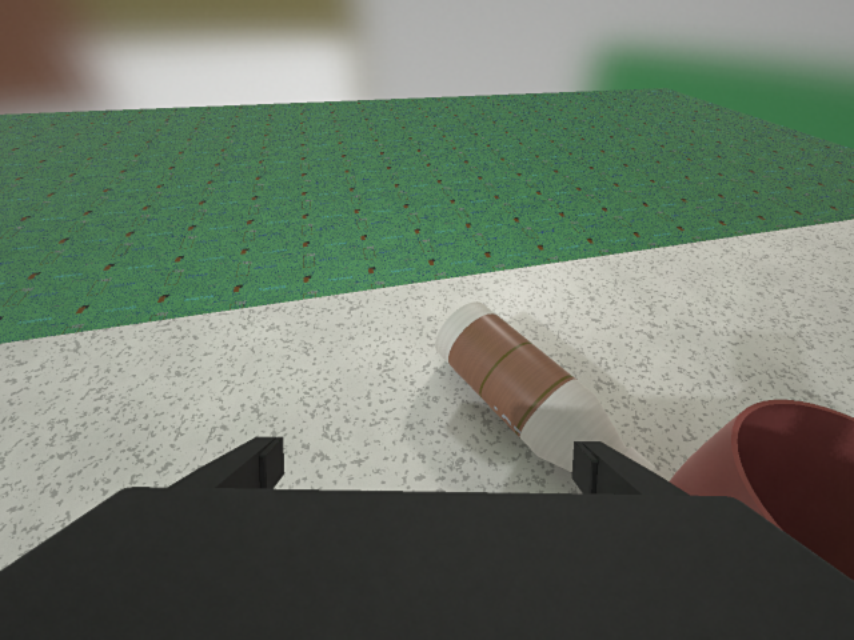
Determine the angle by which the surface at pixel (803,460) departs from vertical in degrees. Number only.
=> 3
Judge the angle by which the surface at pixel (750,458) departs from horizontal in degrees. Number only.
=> 85
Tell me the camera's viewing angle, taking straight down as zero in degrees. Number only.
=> 45
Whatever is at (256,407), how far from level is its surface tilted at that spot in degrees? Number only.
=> 0
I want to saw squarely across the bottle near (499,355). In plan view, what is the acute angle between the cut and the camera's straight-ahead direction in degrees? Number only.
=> 54
